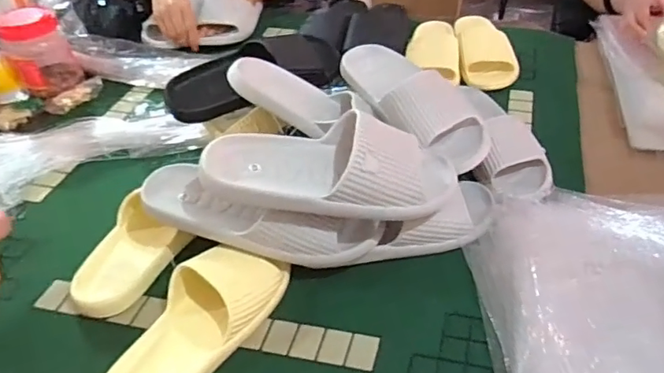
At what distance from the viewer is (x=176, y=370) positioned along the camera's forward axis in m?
0.550

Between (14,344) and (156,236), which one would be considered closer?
(14,344)

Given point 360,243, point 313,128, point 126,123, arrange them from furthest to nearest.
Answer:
point 126,123, point 313,128, point 360,243

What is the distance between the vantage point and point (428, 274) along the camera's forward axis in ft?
1.977

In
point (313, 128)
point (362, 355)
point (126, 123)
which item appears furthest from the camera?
point (126, 123)

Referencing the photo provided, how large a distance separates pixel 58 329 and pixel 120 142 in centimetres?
31.3

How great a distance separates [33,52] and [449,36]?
683 millimetres

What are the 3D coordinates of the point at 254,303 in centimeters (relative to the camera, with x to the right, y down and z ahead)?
(-8.0, 12.4, 57.5)

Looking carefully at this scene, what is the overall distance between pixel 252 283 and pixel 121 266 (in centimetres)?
16.9

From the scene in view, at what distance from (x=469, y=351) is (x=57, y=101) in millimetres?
745

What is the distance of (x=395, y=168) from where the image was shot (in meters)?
0.570

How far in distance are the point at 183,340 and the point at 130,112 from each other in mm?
447

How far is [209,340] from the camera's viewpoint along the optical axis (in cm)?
57.0

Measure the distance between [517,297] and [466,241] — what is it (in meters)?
0.093

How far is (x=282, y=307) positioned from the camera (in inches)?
23.82

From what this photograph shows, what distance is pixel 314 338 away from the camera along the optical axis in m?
0.573

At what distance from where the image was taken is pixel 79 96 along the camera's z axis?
0.915m

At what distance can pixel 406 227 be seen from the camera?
60.6 cm

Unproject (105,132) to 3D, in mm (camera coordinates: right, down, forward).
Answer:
(-336, -81, 850)

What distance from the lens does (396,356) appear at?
543mm

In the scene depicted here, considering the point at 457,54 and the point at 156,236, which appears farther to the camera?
the point at 457,54

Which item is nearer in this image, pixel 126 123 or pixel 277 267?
pixel 277 267

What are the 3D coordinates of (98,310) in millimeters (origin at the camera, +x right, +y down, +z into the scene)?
(-249, 135, 614)
